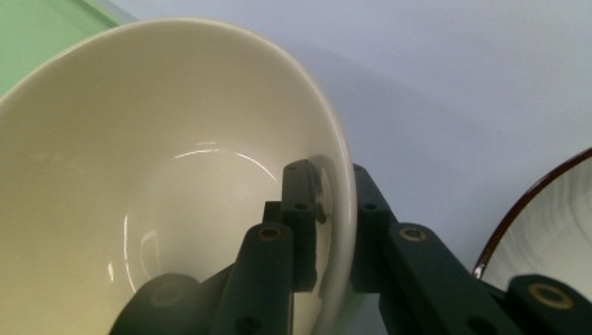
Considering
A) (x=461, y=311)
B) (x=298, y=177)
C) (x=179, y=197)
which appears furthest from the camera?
(x=179, y=197)

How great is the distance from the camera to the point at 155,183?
0.13 meters

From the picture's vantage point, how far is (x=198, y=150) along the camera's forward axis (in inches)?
5.08

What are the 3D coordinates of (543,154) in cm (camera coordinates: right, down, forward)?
(9.8, -0.5, 11.9)

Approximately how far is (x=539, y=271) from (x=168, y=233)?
0.442 ft

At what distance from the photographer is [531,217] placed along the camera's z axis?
8.9 cm

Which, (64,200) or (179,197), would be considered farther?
(179,197)

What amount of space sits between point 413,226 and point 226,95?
6.8cm

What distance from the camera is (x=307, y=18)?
168 millimetres

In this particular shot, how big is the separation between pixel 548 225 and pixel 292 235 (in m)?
0.09

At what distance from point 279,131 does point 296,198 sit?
0.03 metres

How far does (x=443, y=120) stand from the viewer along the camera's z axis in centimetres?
13.2

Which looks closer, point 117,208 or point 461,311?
point 461,311

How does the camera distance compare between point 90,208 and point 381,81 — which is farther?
point 381,81

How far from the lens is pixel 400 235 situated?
0.07 meters

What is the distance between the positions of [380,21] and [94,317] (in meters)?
0.17

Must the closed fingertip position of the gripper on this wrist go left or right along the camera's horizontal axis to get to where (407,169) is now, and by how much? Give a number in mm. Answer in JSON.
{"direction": "right", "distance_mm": 38}

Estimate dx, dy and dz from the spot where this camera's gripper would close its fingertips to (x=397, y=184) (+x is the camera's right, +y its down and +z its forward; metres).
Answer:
(0.034, 0.001, 0.015)

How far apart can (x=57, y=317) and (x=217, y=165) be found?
7.1cm

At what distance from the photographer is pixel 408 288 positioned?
0.06 meters

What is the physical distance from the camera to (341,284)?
0.205 ft

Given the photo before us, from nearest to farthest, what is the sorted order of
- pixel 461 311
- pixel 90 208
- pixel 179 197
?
pixel 461 311 < pixel 90 208 < pixel 179 197

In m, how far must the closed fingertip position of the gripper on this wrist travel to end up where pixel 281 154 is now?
0.02

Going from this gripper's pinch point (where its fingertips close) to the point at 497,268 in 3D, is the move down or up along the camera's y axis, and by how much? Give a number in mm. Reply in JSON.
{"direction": "down", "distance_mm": 23}

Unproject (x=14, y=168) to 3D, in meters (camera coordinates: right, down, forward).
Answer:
(-0.083, 0.000, 0.089)

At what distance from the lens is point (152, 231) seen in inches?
4.86

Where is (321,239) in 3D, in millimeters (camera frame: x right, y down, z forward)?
(7, 19, 79)
